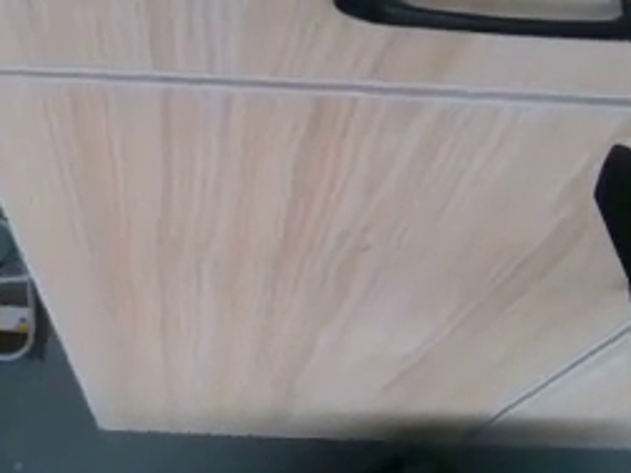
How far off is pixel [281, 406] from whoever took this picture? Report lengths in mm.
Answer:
829 mm
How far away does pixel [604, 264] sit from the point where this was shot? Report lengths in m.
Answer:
0.527 m
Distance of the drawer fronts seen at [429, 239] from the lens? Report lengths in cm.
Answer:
48.5 cm
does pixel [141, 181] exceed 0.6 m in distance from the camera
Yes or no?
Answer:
no
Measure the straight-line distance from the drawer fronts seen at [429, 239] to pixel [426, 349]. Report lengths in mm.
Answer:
205 mm
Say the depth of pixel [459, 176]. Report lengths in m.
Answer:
0.420 m
